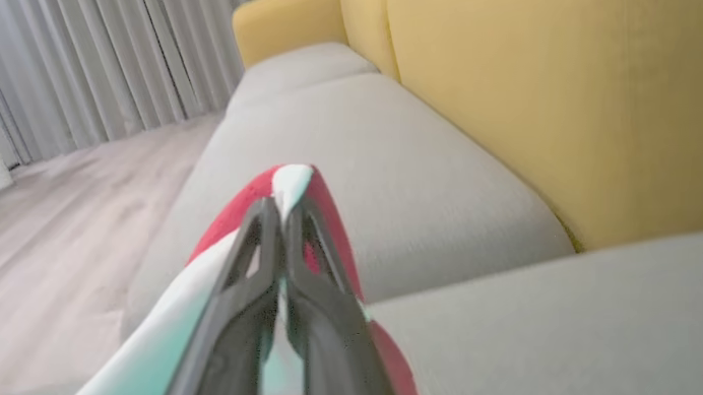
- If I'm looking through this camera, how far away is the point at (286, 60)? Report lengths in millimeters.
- That's 2290 mm.
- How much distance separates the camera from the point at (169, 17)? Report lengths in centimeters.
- The depth is 331.5 cm.
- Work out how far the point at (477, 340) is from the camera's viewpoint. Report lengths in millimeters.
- Roughly 374 mm from the viewpoint.
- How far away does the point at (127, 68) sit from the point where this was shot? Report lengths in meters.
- Approximately 3.397 m.
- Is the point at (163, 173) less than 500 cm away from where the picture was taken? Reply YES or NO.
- YES
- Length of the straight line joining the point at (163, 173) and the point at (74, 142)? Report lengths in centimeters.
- That's roughly 165.8 cm.
